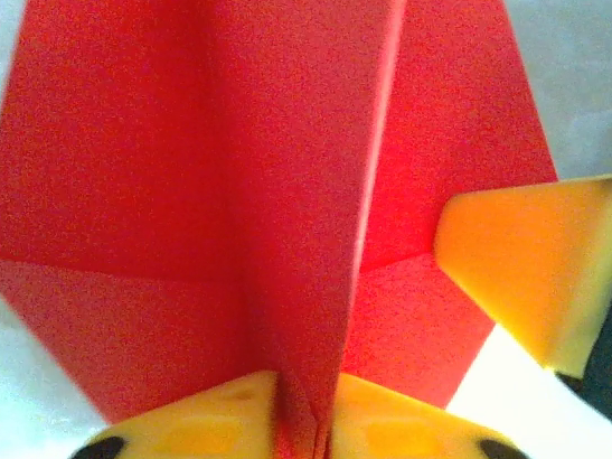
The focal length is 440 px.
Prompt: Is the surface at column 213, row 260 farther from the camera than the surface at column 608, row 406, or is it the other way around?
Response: surface at column 213, row 260

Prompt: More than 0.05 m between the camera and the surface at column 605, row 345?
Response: yes

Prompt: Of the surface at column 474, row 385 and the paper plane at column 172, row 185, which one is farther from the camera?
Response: surface at column 474, row 385

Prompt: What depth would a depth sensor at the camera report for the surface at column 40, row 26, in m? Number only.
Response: 0.083

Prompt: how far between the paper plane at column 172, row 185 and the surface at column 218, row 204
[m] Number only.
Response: 0.010

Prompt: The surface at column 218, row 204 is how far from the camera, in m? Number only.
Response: 0.096

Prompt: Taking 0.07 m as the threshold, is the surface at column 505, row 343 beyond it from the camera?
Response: yes

